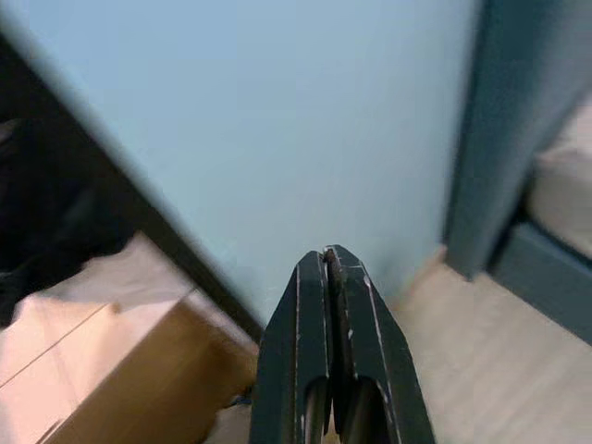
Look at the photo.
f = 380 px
[request] If I'm looking through this camera, how far away is point (333, 65)? Measure in centimetres. Roughly is fine.
[reply] 33
[request] What's the range from the camera to point (300, 218)? Measure in centimetres. Roughly is fine.
[reply] 42
[request] Out of point (152, 333) and point (270, 220), which is closer in?
[reply] point (270, 220)
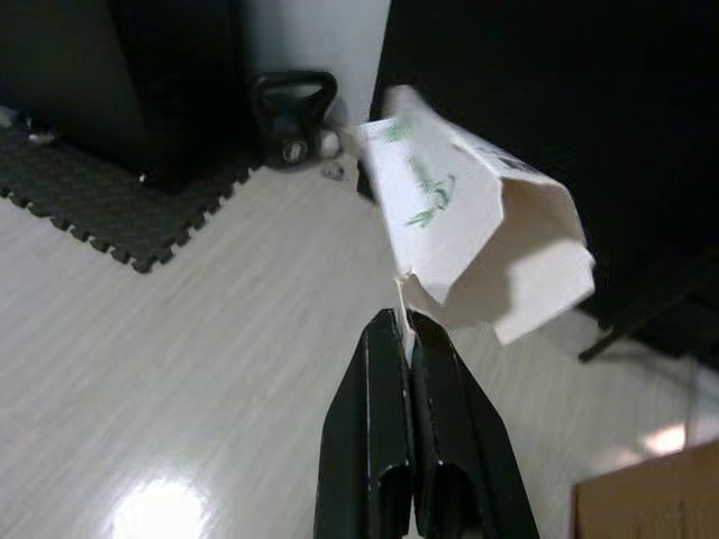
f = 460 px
[request] If I'm looking through this camera, how far away is point (417, 449)? Measure in centimetres. Roughly is fine.
[reply] 7
[request] What's the range from the camera to point (206, 459)? Measure in centimetres. Roughly is fine.
[reply] 76
[request] Out of point (337, 122) and point (306, 284), which is closer in?
[reply] point (306, 284)
